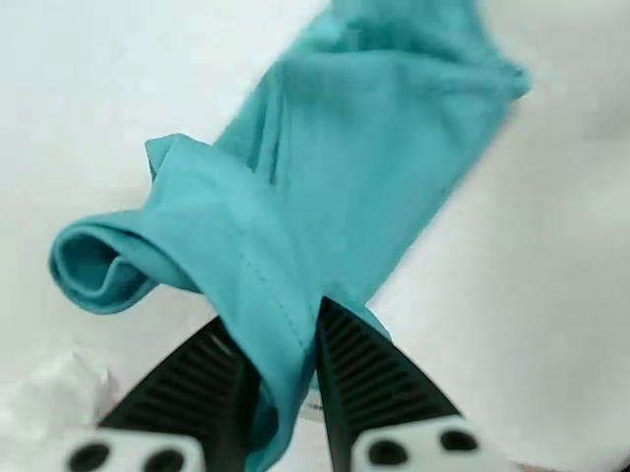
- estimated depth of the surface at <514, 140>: 9.2 inches
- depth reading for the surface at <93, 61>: 9.9 inches
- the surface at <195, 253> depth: 4.4 inches
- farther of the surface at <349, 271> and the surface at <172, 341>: the surface at <172, 341>
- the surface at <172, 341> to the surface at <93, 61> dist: 6.7 inches
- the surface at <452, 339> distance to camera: 10.2 inches
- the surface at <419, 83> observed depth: 8.7 inches
